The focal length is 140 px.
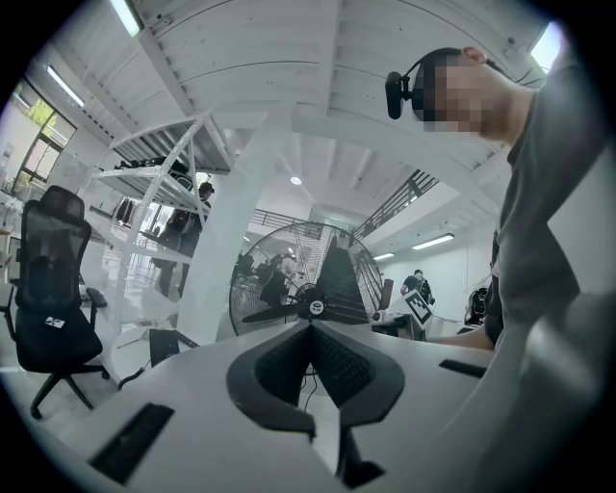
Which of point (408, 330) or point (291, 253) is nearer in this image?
point (408, 330)

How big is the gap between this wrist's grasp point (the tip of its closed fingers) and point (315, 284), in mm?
563

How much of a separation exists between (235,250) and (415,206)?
3.04 m

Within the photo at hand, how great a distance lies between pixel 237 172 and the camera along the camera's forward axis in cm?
101.1

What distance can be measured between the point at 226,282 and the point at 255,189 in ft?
2.51

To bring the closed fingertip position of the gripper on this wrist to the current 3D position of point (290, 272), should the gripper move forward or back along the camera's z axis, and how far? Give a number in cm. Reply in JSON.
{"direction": "forward", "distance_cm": 55.9}

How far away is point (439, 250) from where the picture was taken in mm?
2636

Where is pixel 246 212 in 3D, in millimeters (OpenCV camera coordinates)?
(-467, -270, 1057)

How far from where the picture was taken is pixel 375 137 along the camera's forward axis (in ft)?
4.07

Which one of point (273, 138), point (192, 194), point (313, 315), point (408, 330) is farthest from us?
point (273, 138)

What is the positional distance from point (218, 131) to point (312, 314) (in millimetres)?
1306

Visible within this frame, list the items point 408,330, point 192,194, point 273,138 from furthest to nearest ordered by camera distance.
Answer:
point 273,138
point 192,194
point 408,330

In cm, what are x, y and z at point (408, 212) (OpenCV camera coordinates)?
(203.6, -70.7, 255.4)

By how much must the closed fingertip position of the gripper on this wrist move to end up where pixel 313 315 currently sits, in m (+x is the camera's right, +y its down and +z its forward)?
(0.017, 0.250, 0.502)

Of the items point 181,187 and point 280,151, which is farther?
point 280,151

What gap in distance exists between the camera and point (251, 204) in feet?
3.58

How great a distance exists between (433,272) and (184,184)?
4308 millimetres

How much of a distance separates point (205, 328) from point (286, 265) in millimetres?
798

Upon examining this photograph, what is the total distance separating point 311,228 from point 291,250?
5.70 inches

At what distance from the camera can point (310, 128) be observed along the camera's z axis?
1.32 meters

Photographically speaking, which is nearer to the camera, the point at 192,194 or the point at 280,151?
the point at 192,194

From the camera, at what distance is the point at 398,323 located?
0.19 metres

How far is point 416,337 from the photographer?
0.550ft

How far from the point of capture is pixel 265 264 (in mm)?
654

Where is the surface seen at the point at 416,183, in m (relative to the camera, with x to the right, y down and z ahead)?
(2.425, -1.428, 2.655)

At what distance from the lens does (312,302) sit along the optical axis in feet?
2.08

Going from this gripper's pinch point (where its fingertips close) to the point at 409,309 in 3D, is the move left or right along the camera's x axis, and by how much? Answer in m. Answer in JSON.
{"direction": "right", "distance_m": 0.160}
